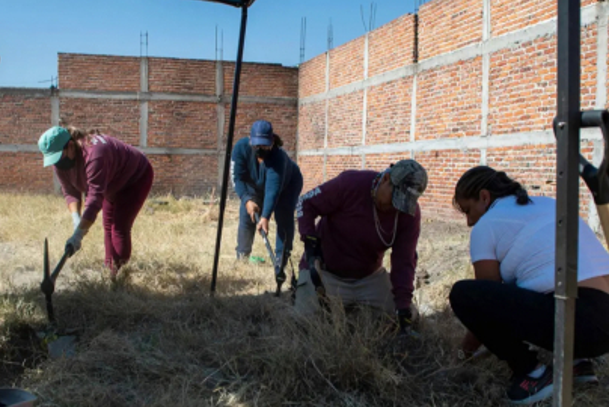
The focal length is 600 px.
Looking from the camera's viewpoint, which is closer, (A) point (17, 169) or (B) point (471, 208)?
(B) point (471, 208)

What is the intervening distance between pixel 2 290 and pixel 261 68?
13.5 meters

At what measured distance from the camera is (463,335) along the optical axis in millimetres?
3470

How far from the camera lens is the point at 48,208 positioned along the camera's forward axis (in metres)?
10.6

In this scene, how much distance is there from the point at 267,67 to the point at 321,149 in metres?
3.09

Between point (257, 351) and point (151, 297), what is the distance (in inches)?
57.9

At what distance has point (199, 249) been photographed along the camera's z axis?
6.57 metres

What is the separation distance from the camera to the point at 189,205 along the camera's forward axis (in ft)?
40.3

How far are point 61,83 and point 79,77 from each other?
19.3 inches

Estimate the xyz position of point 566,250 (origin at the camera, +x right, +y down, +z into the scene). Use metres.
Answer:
(0.61, 0.11, 1.46)

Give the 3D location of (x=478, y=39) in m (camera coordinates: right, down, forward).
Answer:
(2.69, -2.53, 9.87)

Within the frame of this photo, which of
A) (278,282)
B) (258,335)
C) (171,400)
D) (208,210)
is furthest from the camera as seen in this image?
(208,210)

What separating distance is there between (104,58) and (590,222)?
41.8 ft

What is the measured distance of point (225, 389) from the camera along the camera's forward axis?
265 cm

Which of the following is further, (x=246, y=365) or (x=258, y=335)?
(x=258, y=335)

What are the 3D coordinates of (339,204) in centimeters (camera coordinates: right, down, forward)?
(21, 1, 371)

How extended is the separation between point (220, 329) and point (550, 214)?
6.21ft

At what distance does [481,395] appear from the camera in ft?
8.88

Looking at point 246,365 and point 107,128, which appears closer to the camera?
point 246,365

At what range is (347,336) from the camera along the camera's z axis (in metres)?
2.91

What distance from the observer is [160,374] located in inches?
111

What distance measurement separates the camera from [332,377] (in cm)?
271

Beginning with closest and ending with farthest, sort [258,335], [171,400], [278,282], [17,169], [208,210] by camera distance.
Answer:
1. [171,400]
2. [258,335]
3. [278,282]
4. [208,210]
5. [17,169]
